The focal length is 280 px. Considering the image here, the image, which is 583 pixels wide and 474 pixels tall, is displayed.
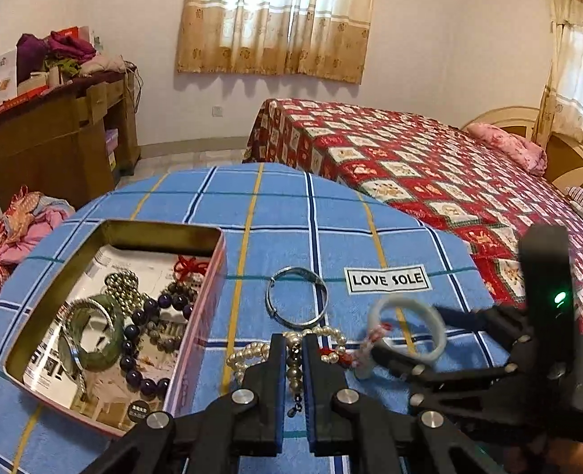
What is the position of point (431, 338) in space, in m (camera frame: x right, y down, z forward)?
(0.131, 0.090, 0.219)

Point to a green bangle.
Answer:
[104,343]

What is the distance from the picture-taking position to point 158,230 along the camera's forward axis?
25.9 cm

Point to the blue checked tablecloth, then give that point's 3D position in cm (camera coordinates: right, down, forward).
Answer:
[279,222], at (-1.4, -1.8, 34.0)

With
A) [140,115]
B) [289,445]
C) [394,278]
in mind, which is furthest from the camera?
[140,115]

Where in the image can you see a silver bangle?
(297, 296)

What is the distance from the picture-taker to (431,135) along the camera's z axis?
46.51 inches

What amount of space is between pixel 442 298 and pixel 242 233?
9.27 inches

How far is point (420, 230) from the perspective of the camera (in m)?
0.332

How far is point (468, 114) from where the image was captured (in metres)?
1.987

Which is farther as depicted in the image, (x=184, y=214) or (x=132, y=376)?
(x=184, y=214)

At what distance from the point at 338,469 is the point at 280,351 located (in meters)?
0.113

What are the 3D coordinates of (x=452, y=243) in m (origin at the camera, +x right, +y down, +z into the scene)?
(0.206, 0.003, 0.311)

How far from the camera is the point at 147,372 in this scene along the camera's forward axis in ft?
0.564

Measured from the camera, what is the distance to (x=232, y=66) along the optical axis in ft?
5.687

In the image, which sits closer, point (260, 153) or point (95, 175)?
point (95, 175)

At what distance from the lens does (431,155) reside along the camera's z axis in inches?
31.72

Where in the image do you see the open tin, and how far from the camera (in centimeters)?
[199,321], 17.9 centimeters

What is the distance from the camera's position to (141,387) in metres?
0.151

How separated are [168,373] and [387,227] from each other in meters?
0.300

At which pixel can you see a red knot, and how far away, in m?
(187, 265), 0.255 m

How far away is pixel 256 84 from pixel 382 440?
2.298m

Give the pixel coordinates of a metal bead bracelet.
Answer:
[122,285]
